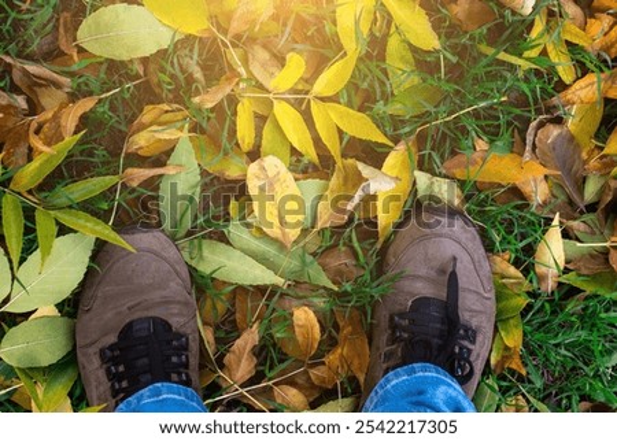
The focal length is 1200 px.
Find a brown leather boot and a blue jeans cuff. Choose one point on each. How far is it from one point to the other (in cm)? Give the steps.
Brown leather boot: at (435, 300), depth ≈ 114.8 cm
Blue jeans cuff: at (418, 392), depth ≈ 110.8 cm
Gap across the image ≈ 8.4 cm
Depth gap = 114.8 − 110.8 = 4.0 cm
Straight-line distance = √(gap across the image² + depth gap²) = √(8.4² + 4.0²) = 9.3 cm
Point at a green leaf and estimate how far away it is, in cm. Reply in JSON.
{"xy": [279, 257], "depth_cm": 109.7}
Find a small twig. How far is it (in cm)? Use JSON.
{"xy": [255, 387], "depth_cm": 113.6}
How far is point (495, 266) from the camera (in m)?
1.147
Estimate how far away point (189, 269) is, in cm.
112.8
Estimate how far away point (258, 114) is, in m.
1.100
